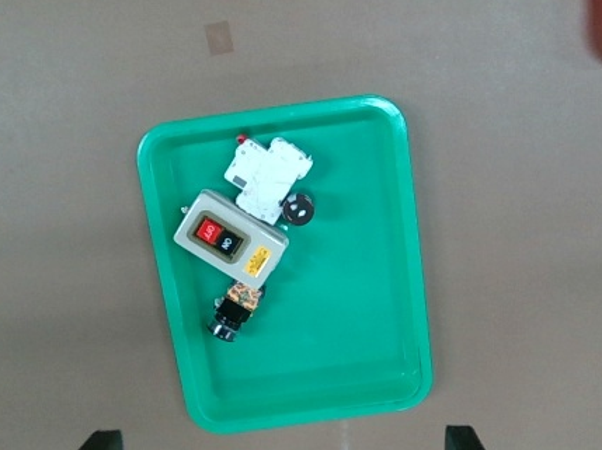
sensor-to-point 336,239 distance ... 57.1 centimeters.
point 62,4 distance from lens ... 53.7 centimeters.
distance point 399,330 to point 11,398 ... 43.9 centimeters.
point 11,398 depth estimate ... 61.4 centimeters.
